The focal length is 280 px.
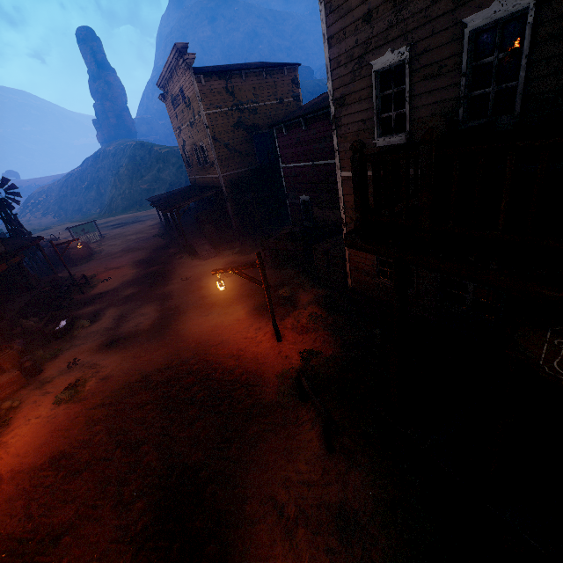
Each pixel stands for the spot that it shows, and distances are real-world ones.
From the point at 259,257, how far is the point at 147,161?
65802 mm

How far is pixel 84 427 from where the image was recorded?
819 cm

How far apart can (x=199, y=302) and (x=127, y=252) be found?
16539 mm

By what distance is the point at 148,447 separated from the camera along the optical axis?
716cm

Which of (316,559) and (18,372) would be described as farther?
(18,372)

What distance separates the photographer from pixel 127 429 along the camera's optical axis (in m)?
7.80

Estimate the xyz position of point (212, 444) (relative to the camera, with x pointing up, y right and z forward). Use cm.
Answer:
(-398, -169, 687)

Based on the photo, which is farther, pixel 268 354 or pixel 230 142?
pixel 230 142

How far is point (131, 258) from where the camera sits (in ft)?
79.0

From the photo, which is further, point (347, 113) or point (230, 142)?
point (230, 142)

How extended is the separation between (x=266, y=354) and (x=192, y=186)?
74.2 feet

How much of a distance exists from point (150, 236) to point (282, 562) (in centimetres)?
3140

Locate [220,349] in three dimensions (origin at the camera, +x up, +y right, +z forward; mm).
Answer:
(-2477, -2221, 10227)

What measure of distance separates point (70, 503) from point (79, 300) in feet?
46.7

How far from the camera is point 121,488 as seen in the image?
6344 mm

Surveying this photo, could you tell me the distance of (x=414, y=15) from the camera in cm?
517

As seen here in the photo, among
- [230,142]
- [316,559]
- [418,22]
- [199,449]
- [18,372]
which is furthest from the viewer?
[230,142]

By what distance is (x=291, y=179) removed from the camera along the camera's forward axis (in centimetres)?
1611

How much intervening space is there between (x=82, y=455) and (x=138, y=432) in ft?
4.65

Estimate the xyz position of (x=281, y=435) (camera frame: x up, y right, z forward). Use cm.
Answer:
(-369, 1, 673)

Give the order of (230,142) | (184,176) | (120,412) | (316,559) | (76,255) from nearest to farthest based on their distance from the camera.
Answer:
1. (316,559)
2. (120,412)
3. (230,142)
4. (76,255)
5. (184,176)

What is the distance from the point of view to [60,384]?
33.4 ft

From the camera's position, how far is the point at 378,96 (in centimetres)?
642
